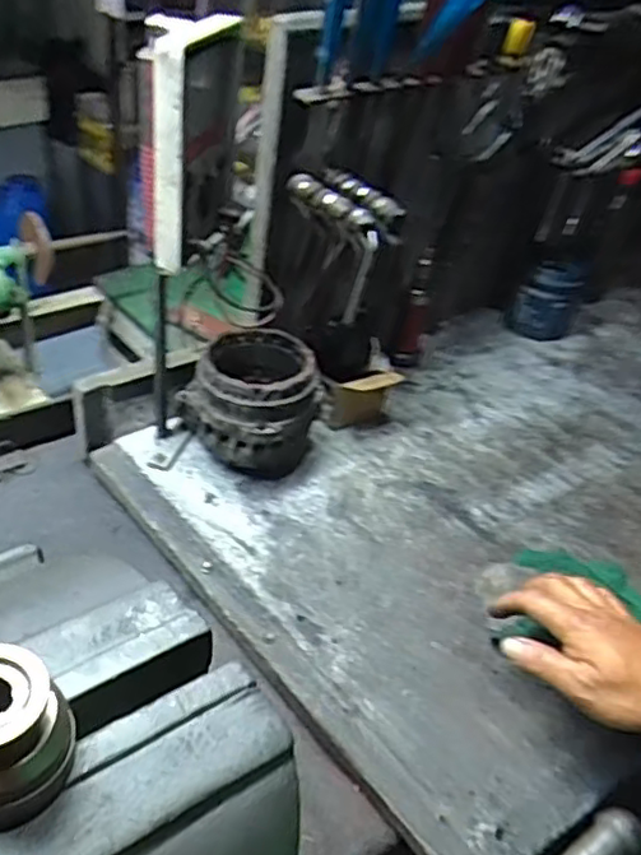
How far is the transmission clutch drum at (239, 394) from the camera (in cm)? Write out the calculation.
Opposite edges: (258, 327), (258, 478)
Actual size ≈ 16.3 cm
Size in the image = 478 - 327 = 151 px
Focal length ≈ 750 px
Depth = focal length × actual size / size in the image = 750 × 16.3 / 151 = 81.0 cm
